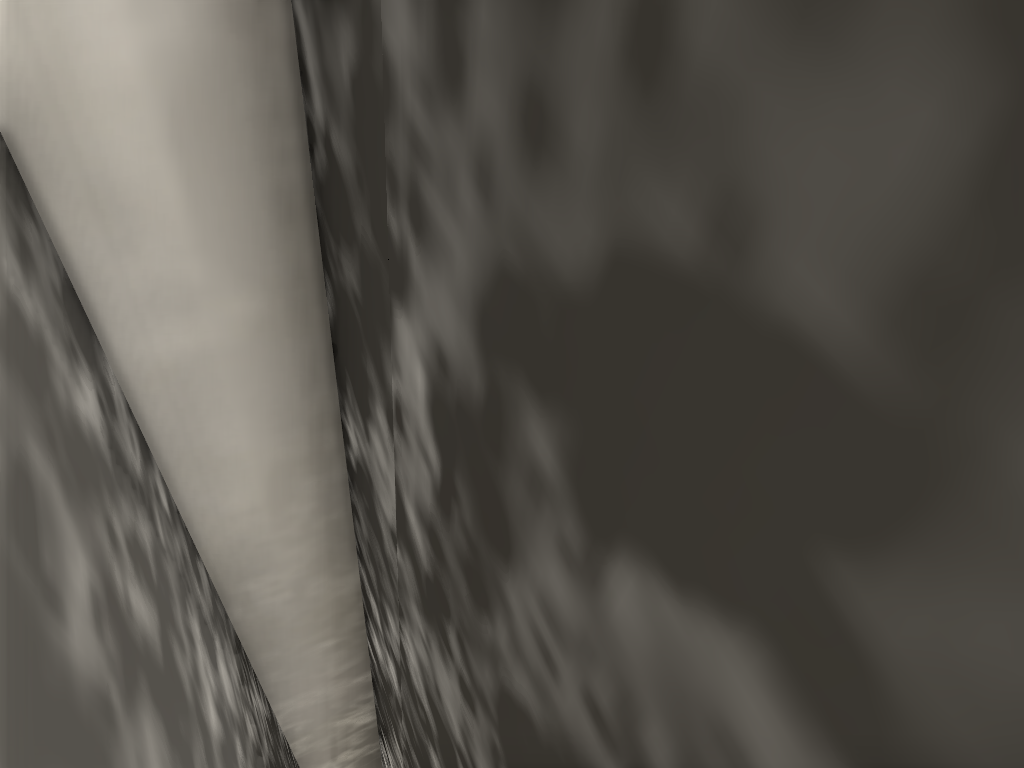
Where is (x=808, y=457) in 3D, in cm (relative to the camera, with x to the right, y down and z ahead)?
(3.1, 0.8, 8.0)

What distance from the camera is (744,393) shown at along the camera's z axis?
0.09 metres

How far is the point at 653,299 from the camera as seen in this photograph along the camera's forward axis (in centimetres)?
10.0

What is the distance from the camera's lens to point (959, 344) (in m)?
0.06

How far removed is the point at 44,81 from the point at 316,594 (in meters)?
0.44

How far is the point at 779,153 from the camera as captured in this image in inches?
2.85

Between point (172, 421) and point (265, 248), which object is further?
point (172, 421)

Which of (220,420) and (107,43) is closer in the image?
(107,43)

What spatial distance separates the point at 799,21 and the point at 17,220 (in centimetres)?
25.0

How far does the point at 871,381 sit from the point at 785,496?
0.067ft

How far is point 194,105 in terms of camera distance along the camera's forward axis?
27.3cm

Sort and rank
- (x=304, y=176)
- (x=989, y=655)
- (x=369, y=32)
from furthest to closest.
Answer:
(x=304, y=176)
(x=369, y=32)
(x=989, y=655)

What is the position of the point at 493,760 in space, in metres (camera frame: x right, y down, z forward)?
(-0.007, 0.143, 0.291)

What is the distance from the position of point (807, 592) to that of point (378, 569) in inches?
16.39

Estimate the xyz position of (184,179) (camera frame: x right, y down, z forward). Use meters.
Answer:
(-0.126, -0.078, 0.292)

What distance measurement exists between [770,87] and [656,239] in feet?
0.09

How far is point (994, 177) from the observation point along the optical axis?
5.4 centimetres

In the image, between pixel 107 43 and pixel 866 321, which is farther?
pixel 107 43

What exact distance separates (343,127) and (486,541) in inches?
5.30

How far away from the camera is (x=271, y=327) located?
369 mm

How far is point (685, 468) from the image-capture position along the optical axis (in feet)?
0.34

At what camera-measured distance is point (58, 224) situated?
28.5 centimetres

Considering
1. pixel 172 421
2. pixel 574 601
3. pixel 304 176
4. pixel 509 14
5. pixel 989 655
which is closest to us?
pixel 989 655
